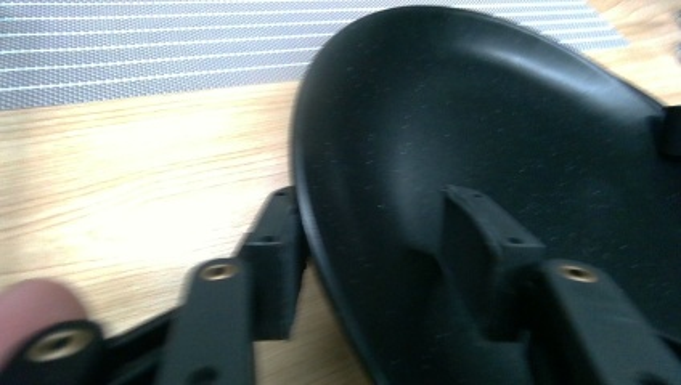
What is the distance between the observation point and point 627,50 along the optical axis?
301 mm

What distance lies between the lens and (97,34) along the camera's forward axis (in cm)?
18.7

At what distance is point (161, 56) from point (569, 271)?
207 millimetres

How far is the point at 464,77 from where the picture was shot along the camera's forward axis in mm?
188

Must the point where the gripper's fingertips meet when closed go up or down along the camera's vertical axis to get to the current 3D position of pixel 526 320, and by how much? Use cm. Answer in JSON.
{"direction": "down", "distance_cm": 1.8}

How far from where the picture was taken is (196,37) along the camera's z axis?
0.662ft

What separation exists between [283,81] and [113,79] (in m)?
0.086

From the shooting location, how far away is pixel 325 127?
4.90 inches

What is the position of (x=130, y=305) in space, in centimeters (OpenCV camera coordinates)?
(-7.6, 4.1, 12.6)

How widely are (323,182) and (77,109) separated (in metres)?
0.134

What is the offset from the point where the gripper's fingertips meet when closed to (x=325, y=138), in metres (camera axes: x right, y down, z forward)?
(-0.015, -0.026, 0.008)

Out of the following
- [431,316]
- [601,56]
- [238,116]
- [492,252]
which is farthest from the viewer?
[601,56]

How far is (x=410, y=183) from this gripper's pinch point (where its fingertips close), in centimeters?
4.1

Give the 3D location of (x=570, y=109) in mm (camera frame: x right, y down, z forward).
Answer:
(131, -47, 197)

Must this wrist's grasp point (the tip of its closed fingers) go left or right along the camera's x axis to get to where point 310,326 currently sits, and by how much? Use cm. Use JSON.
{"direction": "left", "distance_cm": 2.1}

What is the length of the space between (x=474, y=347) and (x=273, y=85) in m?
0.161

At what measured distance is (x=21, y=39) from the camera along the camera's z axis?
6.90 inches

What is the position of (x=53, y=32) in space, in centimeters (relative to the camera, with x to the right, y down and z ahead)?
(-15.1, -8.4, 18.2)

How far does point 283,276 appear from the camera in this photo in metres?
0.073

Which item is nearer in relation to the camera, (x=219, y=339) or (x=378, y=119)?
(x=219, y=339)

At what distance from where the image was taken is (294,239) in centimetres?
8.0

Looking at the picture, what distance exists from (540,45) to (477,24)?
1.61 inches

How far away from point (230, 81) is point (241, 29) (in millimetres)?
45

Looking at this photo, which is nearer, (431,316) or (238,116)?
(431,316)

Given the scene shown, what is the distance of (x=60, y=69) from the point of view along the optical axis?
0.559 ft

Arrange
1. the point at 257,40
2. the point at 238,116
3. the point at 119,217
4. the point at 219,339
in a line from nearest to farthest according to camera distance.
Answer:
1. the point at 219,339
2. the point at 119,217
3. the point at 238,116
4. the point at 257,40

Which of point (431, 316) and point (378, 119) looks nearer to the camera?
point (431, 316)
